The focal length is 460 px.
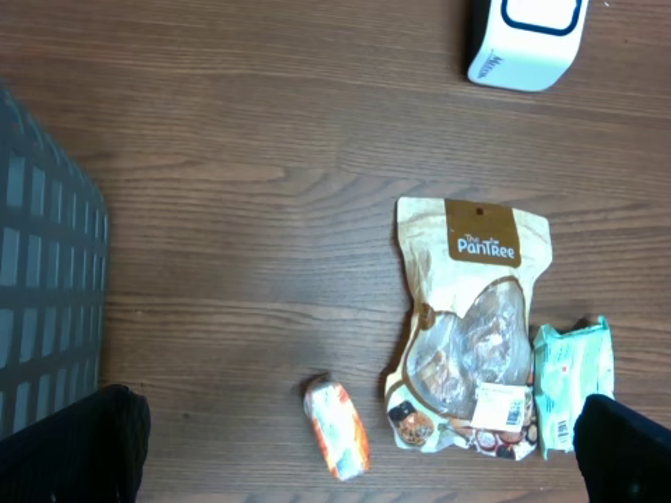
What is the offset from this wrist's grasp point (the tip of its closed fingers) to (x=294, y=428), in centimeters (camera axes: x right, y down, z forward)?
(-3.9, 12.0, 30.1)

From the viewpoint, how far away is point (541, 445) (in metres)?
0.402

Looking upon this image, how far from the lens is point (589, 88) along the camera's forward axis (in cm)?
46.0

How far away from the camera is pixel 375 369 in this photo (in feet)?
1.337

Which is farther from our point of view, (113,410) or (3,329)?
(3,329)

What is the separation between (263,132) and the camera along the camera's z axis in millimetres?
421

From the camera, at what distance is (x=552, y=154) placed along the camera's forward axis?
0.448 meters

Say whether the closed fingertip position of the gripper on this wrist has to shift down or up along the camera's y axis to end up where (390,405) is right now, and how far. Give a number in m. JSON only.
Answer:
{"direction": "down", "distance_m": 0.097}

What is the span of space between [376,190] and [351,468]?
239 millimetres

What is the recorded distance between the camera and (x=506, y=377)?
38.7cm

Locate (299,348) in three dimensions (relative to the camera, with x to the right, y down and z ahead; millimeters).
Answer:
(-31, 86, 403)

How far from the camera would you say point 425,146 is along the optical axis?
1.428ft

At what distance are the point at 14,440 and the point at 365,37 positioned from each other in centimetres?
44.8

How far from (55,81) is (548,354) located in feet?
1.638

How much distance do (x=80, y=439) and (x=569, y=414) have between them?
42.8 cm

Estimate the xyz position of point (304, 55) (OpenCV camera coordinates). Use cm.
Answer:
(-2.9, -18.7, 43.3)

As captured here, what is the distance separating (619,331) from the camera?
43.5 centimetres

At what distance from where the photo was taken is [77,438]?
0.078 m

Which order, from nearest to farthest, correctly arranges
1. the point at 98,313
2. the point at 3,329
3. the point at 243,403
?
the point at 3,329, the point at 98,313, the point at 243,403

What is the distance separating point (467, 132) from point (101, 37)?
0.350 meters

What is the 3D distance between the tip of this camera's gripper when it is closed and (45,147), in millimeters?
236

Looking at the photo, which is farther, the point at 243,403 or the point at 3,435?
the point at 243,403

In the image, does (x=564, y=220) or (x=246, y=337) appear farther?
(x=564, y=220)

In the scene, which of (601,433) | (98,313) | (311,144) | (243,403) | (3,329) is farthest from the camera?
(311,144)

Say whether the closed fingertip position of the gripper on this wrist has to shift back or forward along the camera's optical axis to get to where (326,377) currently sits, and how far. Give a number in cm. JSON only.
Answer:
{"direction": "forward", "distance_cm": 28.8}

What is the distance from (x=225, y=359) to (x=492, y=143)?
32.4 cm

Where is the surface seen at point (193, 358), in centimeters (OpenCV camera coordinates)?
(-12.1, 9.1, 39.4)
